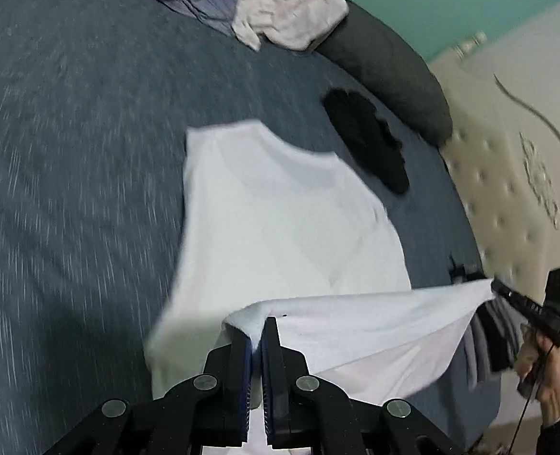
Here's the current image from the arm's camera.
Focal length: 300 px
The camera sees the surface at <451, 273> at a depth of 0.735 m.
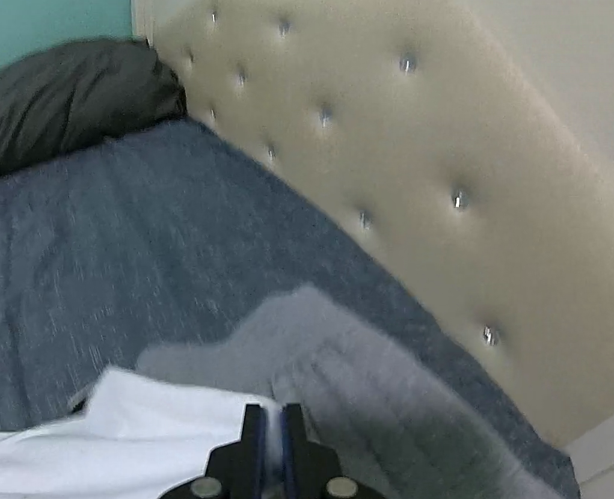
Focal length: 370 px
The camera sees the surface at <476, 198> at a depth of 0.301 m.
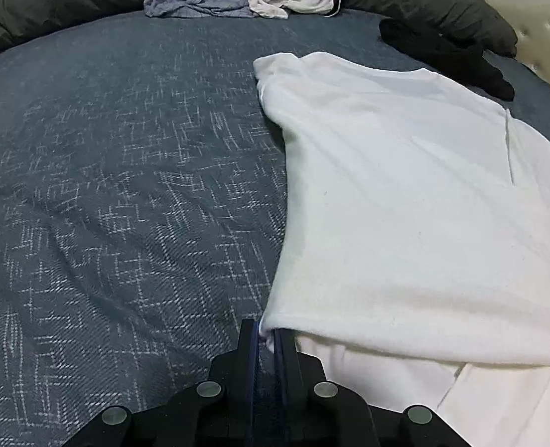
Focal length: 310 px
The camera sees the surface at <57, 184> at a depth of 0.149 m.
